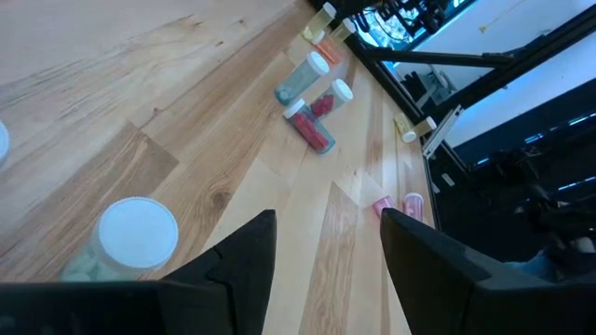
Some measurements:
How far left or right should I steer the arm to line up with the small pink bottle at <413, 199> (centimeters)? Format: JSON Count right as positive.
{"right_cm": 15.0}
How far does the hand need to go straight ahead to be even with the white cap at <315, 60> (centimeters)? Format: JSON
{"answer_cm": 22.9}
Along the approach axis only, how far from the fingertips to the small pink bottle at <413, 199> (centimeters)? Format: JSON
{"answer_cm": 29.8}
